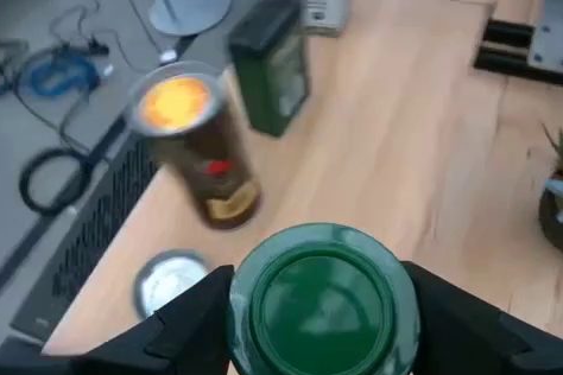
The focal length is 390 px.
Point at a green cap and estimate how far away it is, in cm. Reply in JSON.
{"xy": [323, 319], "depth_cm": 8.4}
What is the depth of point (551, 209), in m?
0.344
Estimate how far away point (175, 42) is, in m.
1.735
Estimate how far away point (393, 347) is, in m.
0.082
